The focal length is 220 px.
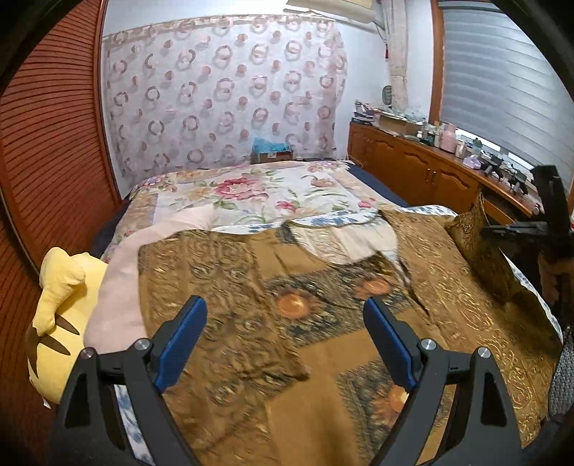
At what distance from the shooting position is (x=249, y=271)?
25.9cm

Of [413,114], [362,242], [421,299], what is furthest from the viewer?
[413,114]

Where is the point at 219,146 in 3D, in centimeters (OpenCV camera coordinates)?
(-58.4, -81.5, 179.8)

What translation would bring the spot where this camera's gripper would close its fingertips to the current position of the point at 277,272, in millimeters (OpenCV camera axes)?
(-9, 6, 132)

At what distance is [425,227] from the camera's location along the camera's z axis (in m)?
0.36

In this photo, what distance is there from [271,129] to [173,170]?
972mm

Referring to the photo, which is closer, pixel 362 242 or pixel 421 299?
pixel 421 299

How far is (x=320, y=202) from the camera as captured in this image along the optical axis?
0.99 metres

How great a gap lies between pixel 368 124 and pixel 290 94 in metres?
0.79

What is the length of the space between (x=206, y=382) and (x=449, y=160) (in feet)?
5.31

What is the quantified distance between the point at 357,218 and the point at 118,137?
2.06 m

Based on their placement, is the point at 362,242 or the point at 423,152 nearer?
the point at 362,242

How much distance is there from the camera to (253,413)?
0.430ft

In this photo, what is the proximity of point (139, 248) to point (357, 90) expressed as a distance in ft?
7.92

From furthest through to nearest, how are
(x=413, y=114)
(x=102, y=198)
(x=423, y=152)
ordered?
(x=413, y=114), (x=423, y=152), (x=102, y=198)

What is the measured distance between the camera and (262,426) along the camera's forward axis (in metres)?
0.12

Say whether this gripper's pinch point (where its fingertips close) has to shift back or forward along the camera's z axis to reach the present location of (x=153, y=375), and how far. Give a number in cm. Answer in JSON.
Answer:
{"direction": "back", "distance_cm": 7.7}

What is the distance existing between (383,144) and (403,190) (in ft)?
1.48

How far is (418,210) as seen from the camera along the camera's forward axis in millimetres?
415

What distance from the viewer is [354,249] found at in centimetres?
30.4

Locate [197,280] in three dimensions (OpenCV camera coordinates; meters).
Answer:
(-0.091, 0.044, 0.215)

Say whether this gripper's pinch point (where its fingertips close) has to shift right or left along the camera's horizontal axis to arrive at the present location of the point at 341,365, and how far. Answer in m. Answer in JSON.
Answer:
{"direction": "right", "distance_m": 0.051}

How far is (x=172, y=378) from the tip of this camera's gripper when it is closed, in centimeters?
8.2

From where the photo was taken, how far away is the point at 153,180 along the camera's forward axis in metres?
1.11

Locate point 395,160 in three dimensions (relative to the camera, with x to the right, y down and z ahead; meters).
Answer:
(0.906, -0.639, 1.573)

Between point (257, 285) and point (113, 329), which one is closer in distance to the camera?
point (113, 329)

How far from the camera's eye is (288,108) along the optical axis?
1.78 m
